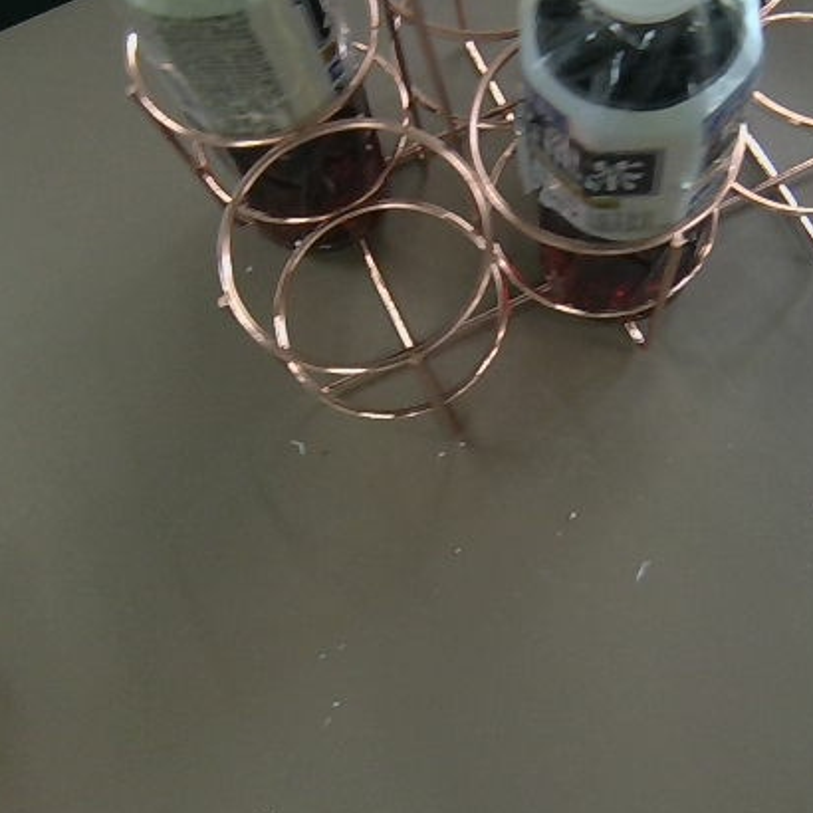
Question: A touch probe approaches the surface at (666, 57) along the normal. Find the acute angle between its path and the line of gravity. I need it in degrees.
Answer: Roughly 44°

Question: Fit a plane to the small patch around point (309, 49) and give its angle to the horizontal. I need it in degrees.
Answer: Roughly 89°

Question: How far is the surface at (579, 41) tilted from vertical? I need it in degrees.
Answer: Roughly 47°

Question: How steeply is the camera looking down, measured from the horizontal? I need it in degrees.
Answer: Roughly 73°

